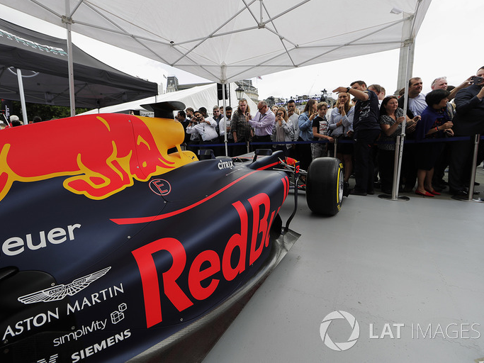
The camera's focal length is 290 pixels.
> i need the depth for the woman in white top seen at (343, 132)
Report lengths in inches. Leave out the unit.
190.2
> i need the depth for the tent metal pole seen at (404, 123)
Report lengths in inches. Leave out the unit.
156.0
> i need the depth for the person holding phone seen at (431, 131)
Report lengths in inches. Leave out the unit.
163.0
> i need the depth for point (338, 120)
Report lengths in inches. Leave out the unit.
192.8
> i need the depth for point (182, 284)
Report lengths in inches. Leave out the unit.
67.5
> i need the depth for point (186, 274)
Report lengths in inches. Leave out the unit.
67.9
